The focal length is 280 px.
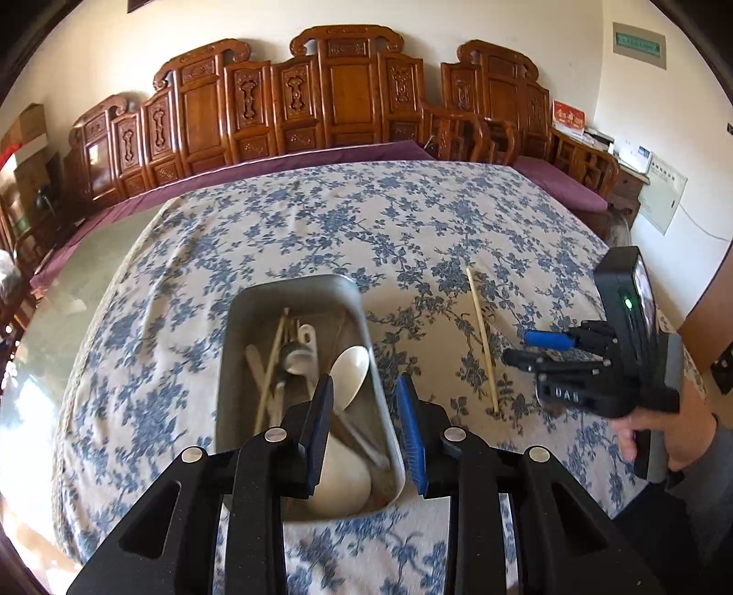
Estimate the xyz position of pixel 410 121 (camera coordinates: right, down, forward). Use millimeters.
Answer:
(209, -905, 1106)

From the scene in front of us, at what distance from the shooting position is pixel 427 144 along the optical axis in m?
1.07

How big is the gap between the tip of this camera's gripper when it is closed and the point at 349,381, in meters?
0.10

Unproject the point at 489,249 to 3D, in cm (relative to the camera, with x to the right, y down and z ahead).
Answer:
(18.8, -9.4, 39.2)

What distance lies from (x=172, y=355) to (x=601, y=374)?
408 millimetres

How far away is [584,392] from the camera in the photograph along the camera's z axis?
0.487 feet

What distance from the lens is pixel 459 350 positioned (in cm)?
27.4

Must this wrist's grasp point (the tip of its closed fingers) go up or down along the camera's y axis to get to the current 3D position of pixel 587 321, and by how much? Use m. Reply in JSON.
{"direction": "up", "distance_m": 0.024}

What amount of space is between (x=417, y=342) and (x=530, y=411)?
0.444 feet

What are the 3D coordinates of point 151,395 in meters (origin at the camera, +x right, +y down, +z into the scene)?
(-0.231, 0.090, 0.228)

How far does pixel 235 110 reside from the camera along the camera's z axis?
0.94m

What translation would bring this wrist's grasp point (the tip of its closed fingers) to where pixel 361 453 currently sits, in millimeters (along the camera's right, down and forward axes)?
(-3, 79, 74)

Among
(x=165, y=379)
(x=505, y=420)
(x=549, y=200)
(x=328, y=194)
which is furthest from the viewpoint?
(x=549, y=200)

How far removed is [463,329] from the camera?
0.956 feet

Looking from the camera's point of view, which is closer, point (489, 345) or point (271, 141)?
point (489, 345)

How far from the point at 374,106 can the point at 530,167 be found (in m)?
0.77

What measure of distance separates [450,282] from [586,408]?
0.736 feet

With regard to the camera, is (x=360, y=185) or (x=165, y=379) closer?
(x=165, y=379)

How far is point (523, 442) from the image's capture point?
0.666 feet

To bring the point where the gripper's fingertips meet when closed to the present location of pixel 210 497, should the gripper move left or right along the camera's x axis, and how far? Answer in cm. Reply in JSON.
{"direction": "left", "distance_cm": 4.1}

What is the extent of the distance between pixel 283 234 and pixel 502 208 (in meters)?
0.42

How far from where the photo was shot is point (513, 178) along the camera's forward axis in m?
0.63

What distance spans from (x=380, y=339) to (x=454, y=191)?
415 mm

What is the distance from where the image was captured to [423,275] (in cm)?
35.0

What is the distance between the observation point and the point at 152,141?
35.56 inches

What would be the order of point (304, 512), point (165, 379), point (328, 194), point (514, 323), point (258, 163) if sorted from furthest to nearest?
point (258, 163), point (328, 194), point (514, 323), point (165, 379), point (304, 512)

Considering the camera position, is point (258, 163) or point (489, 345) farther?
point (258, 163)
